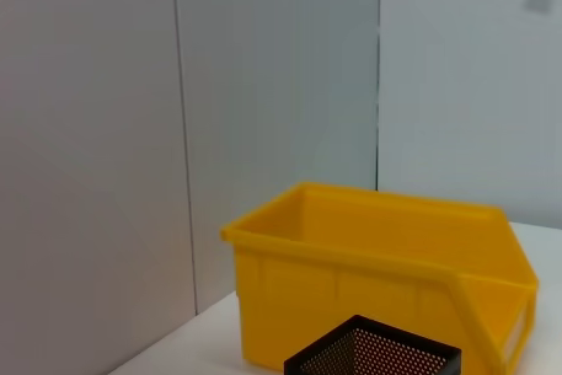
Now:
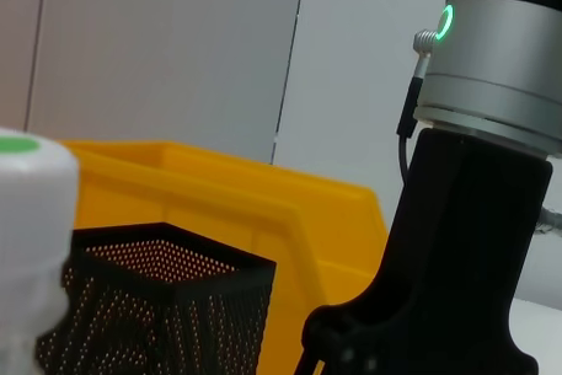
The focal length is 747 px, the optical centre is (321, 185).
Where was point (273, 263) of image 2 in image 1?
[459, 350]
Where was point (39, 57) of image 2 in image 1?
[188, 137]
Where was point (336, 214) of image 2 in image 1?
[470, 233]
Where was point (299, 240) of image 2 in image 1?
[459, 294]
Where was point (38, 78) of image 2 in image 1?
[190, 154]
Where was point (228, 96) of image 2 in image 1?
[333, 103]
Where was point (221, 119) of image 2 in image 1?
[331, 125]
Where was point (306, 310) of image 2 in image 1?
[474, 348]
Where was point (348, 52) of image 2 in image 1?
[434, 30]
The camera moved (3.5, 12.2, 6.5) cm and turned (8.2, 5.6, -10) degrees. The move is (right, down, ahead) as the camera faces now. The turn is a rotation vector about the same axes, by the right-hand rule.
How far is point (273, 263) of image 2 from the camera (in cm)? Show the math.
Same point in image 1: (459, 350)
Lens distortion: small
Without the rotation = (459, 350) rotated by (-8.2, -5.6, 10) degrees = (348, 480)
Disparity in y = 480 - 263 = 217 px
Pixels from centre = 480 - 185 = 295 px
Depth = (focal length * move down - pixels from centre * move ahead) / disparity = (747 * 12.2 - 295 * 6.5) / 217 = (9113.4 - 1917.5) / 217 = 7195.9 / 217 = 33.2 cm
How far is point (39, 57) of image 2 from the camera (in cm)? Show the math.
Same point in image 1: (188, 137)
Lens distortion: small
Without the rotation = (188, 137) rotated by (-8.2, -5.6, 10) degrees = (113, 214)
Disparity in y = 214 - 57 = 157 px
Pixels from centre = 214 - 185 = 29 px
Depth = (focal length * move down - pixels from centre * move ahead) / disparity = (747 * 12.2 - 29 * 6.5) / 157 = (9113.4 - 188.5) / 157 = 8924.9 / 157 = 56.8 cm
